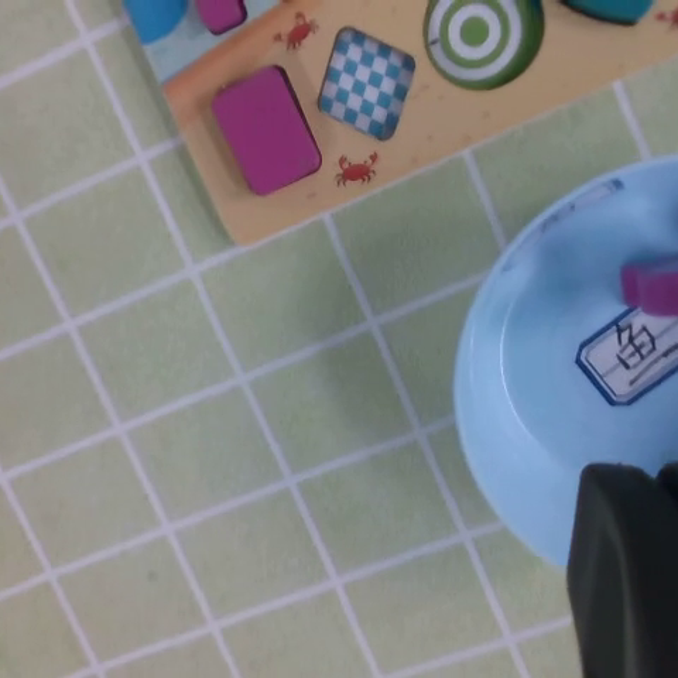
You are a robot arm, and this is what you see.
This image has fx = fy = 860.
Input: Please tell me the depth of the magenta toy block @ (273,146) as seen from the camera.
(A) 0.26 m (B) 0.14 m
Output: (A) 0.26 m
